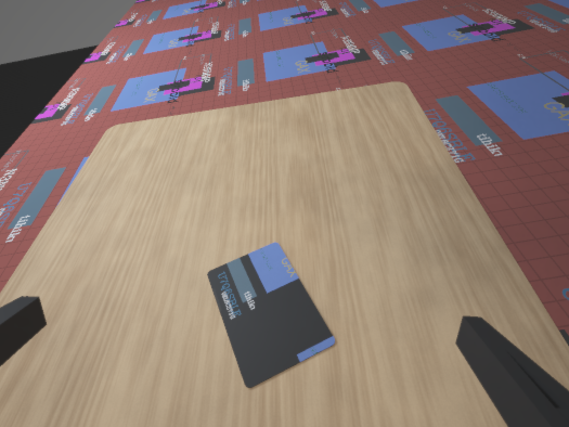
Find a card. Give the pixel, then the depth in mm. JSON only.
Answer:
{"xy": [267, 314], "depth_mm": 197}

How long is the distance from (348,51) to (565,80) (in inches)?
9.86

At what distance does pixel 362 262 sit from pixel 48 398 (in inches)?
7.85

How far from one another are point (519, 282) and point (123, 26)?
874 mm

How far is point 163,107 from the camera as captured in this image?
430 millimetres

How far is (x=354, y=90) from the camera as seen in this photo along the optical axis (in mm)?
383

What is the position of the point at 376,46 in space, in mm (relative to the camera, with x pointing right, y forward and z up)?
(127, 464, 228)

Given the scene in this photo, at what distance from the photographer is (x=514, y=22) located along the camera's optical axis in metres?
0.450

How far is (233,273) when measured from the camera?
223mm

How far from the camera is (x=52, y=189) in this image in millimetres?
336

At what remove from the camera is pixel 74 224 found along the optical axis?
0.289 metres

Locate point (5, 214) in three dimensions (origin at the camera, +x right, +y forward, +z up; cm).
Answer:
(-26.2, 31.8, -0.1)

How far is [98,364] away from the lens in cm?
19.2

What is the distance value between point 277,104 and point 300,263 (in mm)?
230

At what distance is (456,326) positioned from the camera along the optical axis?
174mm
